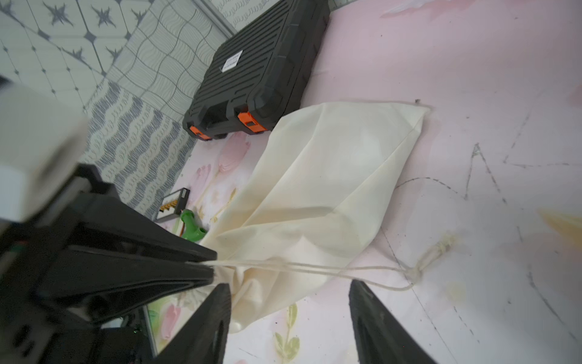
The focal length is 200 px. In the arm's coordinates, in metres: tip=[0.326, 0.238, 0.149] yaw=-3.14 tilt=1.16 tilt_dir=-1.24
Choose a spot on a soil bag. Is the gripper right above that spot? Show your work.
Soil bag: pixel (330, 176)
Going straight down, the gripper lands at: (378, 309)
Error right in the image ~ -0.007 m
Error up in the image ~ 0.108 m
Image right, in the arm's axes = (cos(yaw), sin(yaw)) = (cos(-3.14), sin(-3.14)) = (-1.000, -0.002)
Image up, in the arm's axes = (-sin(yaw), cos(yaw)) = (0.002, -1.000)
Move = error right * image right + error up * image up = -0.007 * (-1.000, -0.002) + 0.108 * (0.002, -1.000) = (0.007, -0.108) m
New position = tip + move = (0.326, 0.238) + (0.007, -0.108) = (0.333, 0.130) m
Distance to move = sqrt(0.007**2 + (-0.108)**2) = 0.108 m
Lined up (within 0.02 m)? 0.108 >= 0.02, so no
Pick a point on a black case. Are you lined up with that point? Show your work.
Black case: pixel (267, 56)
Going straight down, the gripper lands at: (378, 309)
Error right in the image ~ -0.080 m
Error up in the image ~ 0.354 m
Image right, in the arm's axes = (cos(yaw), sin(yaw)) = (cos(-3.14), sin(-3.14)) = (-1.000, -0.002)
Image up, in the arm's axes = (-sin(yaw), cos(yaw)) = (0.002, -1.000)
Move = error right * image right + error up * image up = -0.080 * (-1.000, -0.002) + 0.354 * (0.002, -1.000) = (0.081, -0.354) m
New position = tip + move = (0.326, 0.238) + (0.081, -0.354) = (0.407, -0.116) m
Distance to move = sqrt(0.081**2 + (-0.354)**2) = 0.363 m
Lined up (within 0.02 m)? 0.363 >= 0.02, so no
